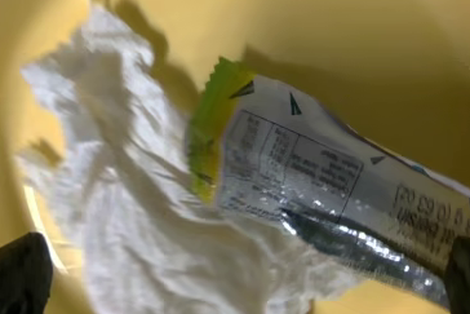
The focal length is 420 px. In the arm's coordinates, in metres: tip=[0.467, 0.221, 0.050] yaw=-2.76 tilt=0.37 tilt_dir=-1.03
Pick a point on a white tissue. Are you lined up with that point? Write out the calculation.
White tissue: pixel (204, 282)
Where the gripper would land: (250, 221)
Gap right in the image ≈ -0.015 m
Gap up in the image ≈ -0.020 m
Image right, in the arm's axes = (cos(yaw), sin(yaw)) = (cos(-2.76), sin(-2.76)) = (-0.928, -0.372)
Image up, in the arm's axes = (-sin(yaw), cos(yaw)) = (0.372, -0.928)
Move = gap right · image right + gap up · image up = -0.015 · (-0.928, -0.372) + (-0.020) · (0.372, -0.928) = (0.006, 0.024) m
Goal = tip + move = (0.467, 0.221) + (0.006, 0.024) = (0.473, 0.245) m
Length of the move = √(0.006² + 0.024²) = 0.025 m
Lined up (within 0.02 m)? 0.025 ≥ 0.02, so no
